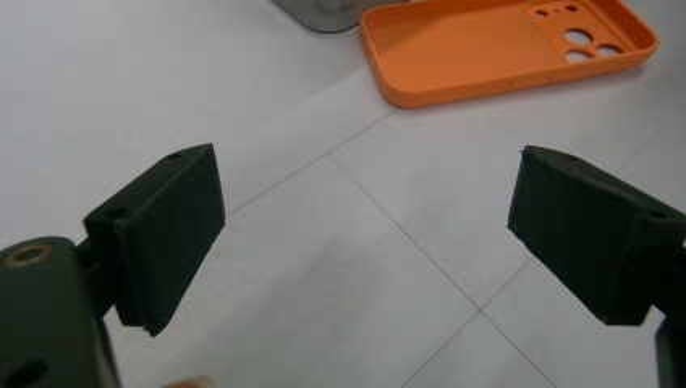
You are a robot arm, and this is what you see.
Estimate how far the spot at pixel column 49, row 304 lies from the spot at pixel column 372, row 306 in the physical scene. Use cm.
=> 9.9 cm
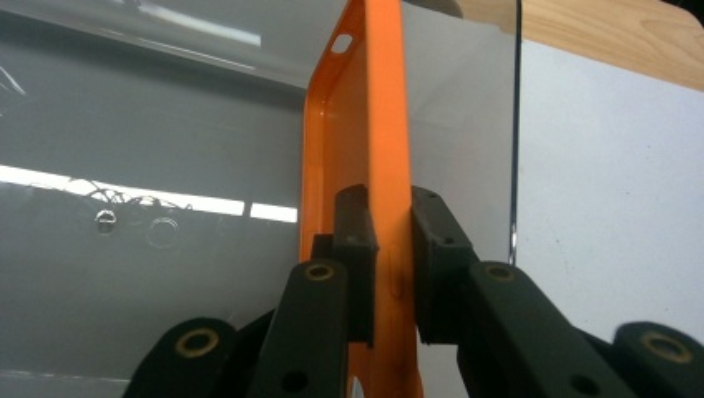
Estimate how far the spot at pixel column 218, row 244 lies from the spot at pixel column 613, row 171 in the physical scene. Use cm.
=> 23.0 cm
